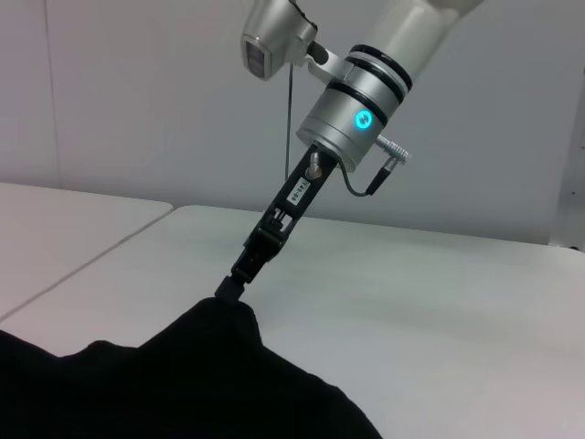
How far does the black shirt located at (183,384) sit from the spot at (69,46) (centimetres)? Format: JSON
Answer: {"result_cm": 62.3}
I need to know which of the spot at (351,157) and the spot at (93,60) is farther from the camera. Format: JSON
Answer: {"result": "spot at (93,60)"}
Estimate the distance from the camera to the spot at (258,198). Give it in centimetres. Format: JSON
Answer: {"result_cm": 83.8}
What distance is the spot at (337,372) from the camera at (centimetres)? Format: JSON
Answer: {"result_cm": 43.9}
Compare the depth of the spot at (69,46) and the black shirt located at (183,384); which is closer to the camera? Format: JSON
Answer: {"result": "black shirt located at (183,384)"}
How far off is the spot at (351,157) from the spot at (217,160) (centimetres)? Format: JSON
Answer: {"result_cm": 44.3}
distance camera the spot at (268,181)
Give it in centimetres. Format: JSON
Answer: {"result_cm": 82.7}
